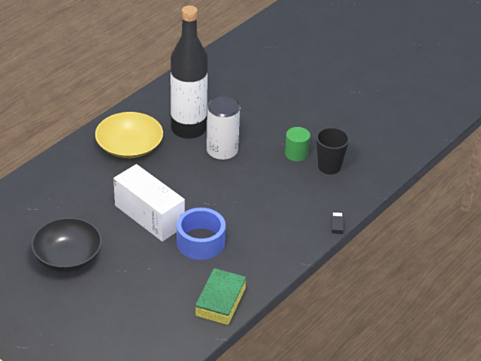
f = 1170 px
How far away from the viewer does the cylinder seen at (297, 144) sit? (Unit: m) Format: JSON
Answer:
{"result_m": 2.40}
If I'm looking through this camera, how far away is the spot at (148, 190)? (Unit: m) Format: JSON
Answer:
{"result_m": 2.24}
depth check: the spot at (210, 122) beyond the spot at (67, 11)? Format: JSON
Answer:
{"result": false}
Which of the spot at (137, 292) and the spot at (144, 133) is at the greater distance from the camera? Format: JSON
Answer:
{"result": "spot at (144, 133)"}
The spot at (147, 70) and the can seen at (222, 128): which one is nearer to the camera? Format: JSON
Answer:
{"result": "can seen at (222, 128)"}
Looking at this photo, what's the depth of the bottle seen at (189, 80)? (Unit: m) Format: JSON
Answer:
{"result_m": 2.37}
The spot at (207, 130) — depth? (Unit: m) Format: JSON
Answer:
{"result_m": 2.40}
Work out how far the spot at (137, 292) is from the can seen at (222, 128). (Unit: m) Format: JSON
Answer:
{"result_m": 0.41}
